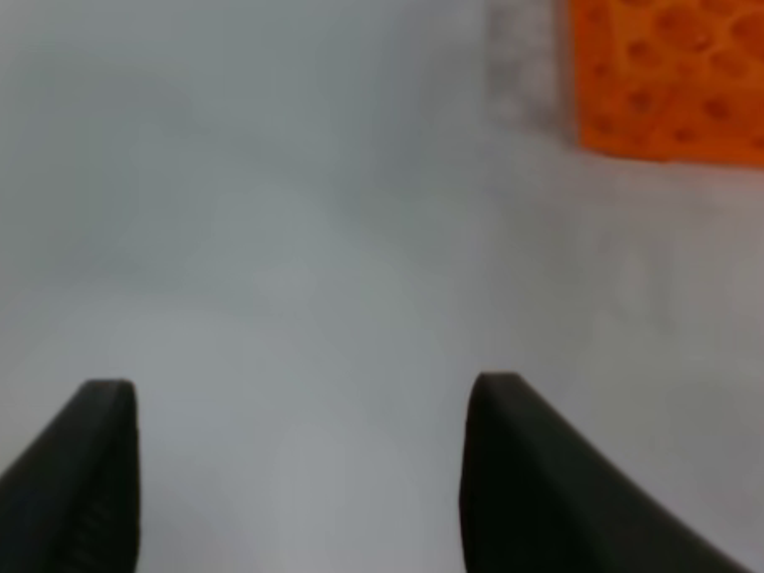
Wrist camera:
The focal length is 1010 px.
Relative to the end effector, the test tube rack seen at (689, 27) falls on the right.
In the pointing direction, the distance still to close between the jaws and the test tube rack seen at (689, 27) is 33 centimeters.
